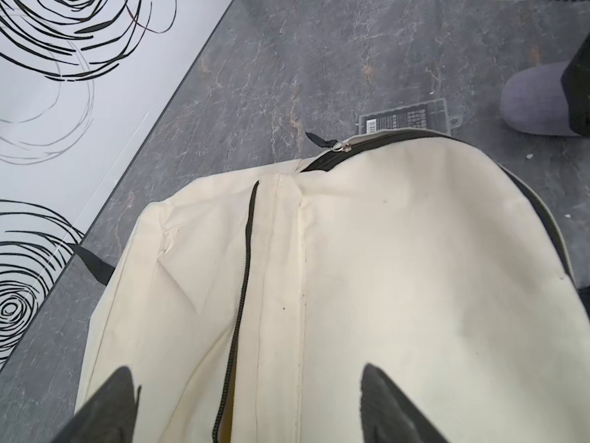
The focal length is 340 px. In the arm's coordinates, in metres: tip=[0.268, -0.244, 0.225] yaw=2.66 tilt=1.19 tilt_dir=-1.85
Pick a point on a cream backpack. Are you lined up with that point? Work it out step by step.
Cream backpack: at (398, 273)
Where the gripper would land if lowered vertically: (386, 438)
Error right in the image ≈ 0.040 m
Error up in the image ≈ 0.087 m
Image right, in the arm's axes = (cos(yaw), sin(yaw)) = (cos(2.66), sin(2.66)) = (-0.886, 0.463)
Image up, in the arm's axes = (-sin(yaw), cos(yaw)) = (-0.463, -0.886)
Move = error right * image right + error up * image up = 0.040 * (-0.886, 0.463) + 0.087 * (-0.463, -0.886) = (-0.076, -0.059) m
Goal = tip + move = (0.268, -0.244) + (-0.076, -0.059) = (0.192, -0.303) m
Length of the move = sqrt((-0.076)^2 + (-0.059)^2) = 0.096 m
Lined up (within 0.02 m)? 0.096 >= 0.02, so no
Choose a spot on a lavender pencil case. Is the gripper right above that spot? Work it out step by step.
Lavender pencil case: at (529, 97)
Where the gripper would land if lowered vertically: (386, 438)
Error right in the image ≈ 0.180 m
Error up in the image ≈ 0.216 m
Image right, in the arm's axes = (cos(yaw), sin(yaw)) = (cos(2.66), sin(2.66)) = (-0.886, 0.463)
Image up, in the arm's axes = (-sin(yaw), cos(yaw)) = (-0.463, -0.886)
Move = error right * image right + error up * image up = 0.180 * (-0.886, 0.463) + 0.216 * (-0.463, -0.886) = (-0.259, -0.108) m
Goal = tip + move = (0.268, -0.244) + (-0.259, -0.108) = (0.009, -0.352) m
Length of the move = sqrt((-0.259)^2 + (-0.108)^2) = 0.281 m
Lined up (within 0.02 m)? 0.281 >= 0.02, so no
